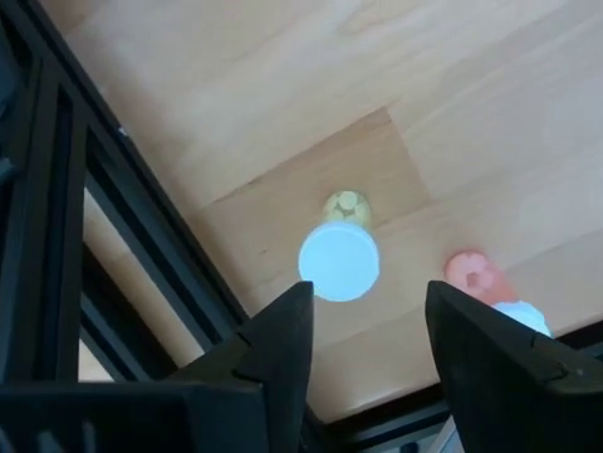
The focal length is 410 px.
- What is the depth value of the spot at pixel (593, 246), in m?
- 0.174m from the camera.
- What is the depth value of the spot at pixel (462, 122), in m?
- 0.165m from the camera.
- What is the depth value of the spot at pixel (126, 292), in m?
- 0.211m from the camera.
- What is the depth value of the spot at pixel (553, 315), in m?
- 0.188m from the camera.
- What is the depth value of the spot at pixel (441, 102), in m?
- 0.164m from the camera.
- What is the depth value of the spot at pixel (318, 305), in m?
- 0.206m from the camera.
